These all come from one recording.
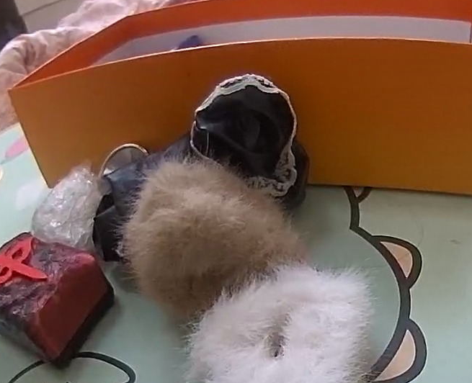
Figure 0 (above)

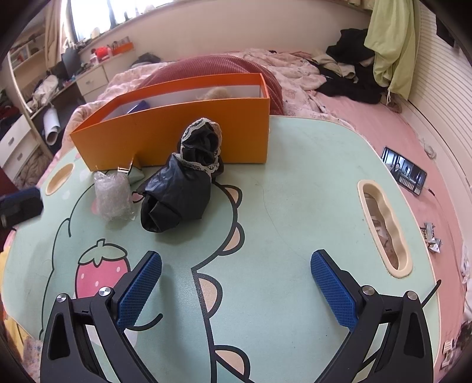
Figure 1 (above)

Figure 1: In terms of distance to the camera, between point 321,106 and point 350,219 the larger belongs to point 321,106.
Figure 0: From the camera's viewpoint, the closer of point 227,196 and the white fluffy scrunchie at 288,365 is the white fluffy scrunchie at 288,365.
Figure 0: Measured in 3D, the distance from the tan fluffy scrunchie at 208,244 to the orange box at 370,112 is 83 millimeters.
